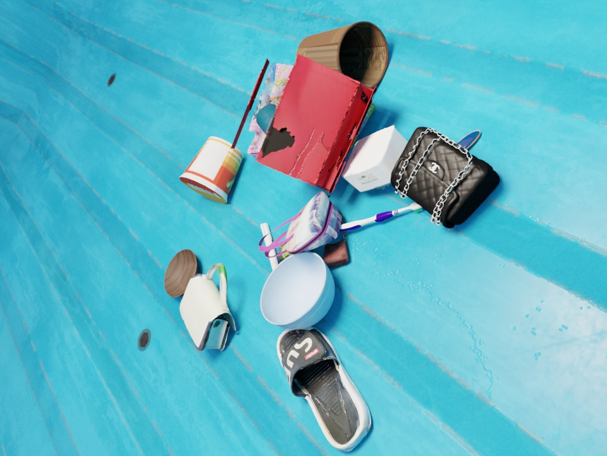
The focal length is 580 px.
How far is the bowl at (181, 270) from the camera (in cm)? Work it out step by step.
Edges: (193, 252), (166, 293)
True size ≈ 11.6 cm
Size in the image = √((193 - 166)² + (293 - 252)²) = 49 px
Distance from the camera = focal length · true size / size in the image = 580 · 11.6 / 49 = 137.3 cm
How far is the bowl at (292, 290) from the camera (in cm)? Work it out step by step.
Edges: (297, 253), (297, 329)
True size ≈ 13.9 cm
Size in the image = 329 - 253 = 76 px
Distance from the camera = focal length · true size / size in the image = 580 · 13.9 / 76 = 106.1 cm
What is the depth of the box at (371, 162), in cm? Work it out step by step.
Edges: (391, 125), (363, 192)
True size ≈ 13.3 cm
Size in the image = √((391 - 363)² + (192 - 125)²) = 73 px
Distance from the camera = focal length · true size / size in the image = 580 · 13.3 / 73 = 105.7 cm
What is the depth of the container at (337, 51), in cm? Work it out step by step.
Edges: (302, 39), (384, 76)
True size ≈ 18.6 cm
Size in the image = √((384 - 302)² + (76 - 39)²) = 90 px
Distance from the camera = focal length · true size / size in the image = 580 · 18.6 / 90 = 119.9 cm
